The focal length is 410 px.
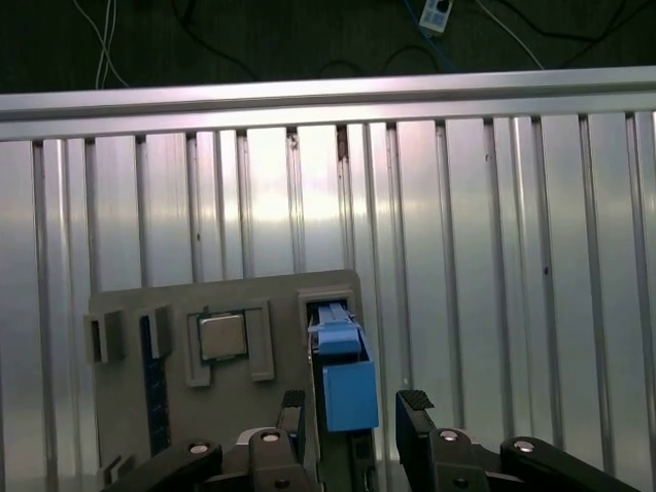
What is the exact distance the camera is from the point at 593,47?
48.17 inches

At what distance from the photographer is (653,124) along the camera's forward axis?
0.339 m

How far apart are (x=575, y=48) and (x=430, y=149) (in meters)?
1.218

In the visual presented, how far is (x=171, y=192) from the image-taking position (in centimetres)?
32.3

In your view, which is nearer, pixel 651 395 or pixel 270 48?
pixel 651 395

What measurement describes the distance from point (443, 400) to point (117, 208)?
0.300m

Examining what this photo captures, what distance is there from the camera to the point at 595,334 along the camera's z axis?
332 mm

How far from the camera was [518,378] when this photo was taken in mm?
325

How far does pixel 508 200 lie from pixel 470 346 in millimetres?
122

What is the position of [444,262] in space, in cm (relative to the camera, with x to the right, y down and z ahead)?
(9.3, 1.4, 32.8)

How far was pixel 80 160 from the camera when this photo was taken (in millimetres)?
321

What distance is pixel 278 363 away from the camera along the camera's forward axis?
1.016 feet

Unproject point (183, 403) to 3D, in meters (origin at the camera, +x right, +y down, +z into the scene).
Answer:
(-0.109, 0.120, 0.307)

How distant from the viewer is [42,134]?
319 mm

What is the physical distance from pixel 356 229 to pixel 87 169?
220 mm

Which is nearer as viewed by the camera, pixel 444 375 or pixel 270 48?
pixel 444 375

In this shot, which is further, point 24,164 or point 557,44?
point 557,44

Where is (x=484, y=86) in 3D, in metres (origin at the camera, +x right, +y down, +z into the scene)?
(0.127, -0.129, 0.332)

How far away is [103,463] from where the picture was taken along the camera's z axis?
306 millimetres

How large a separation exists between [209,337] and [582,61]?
139.8 cm

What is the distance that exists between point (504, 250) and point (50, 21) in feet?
4.624
